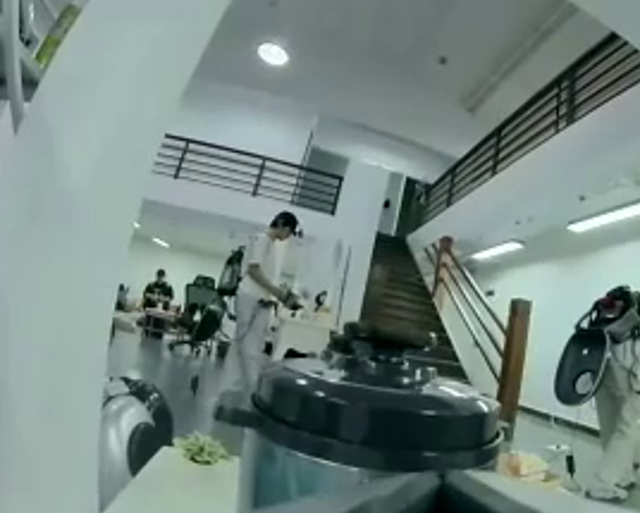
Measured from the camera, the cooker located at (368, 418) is 0.23 m away.
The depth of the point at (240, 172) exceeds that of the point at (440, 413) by 6.57 m.
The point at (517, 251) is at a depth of 4.80 m.
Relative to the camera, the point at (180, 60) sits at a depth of 0.90 m.
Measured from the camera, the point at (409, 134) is 6.82 m away.
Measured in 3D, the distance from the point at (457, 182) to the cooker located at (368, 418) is 5.57 m.
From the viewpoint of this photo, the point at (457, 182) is 5.25 m away.
